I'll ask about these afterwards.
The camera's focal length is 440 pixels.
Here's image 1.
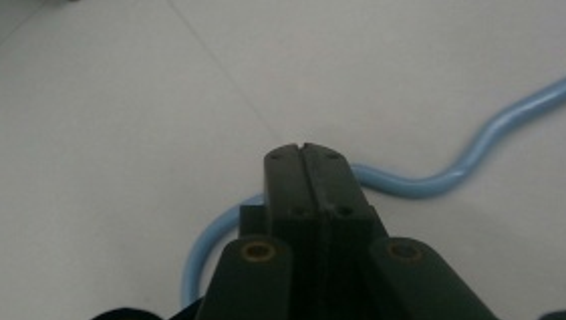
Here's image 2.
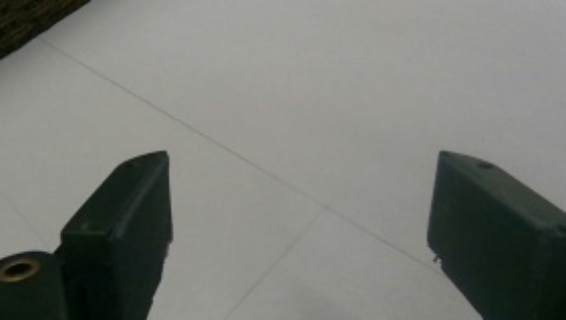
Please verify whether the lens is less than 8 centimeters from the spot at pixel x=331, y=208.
No.

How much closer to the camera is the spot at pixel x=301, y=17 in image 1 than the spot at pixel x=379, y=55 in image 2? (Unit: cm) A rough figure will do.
11 centimeters.

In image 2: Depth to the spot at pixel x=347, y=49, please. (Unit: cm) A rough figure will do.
25 centimeters.

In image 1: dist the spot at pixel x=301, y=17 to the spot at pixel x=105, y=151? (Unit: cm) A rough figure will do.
8 centimeters.

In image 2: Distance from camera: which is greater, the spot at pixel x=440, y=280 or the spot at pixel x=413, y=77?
The spot at pixel x=413, y=77.

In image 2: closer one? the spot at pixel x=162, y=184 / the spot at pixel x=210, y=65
The spot at pixel x=162, y=184.

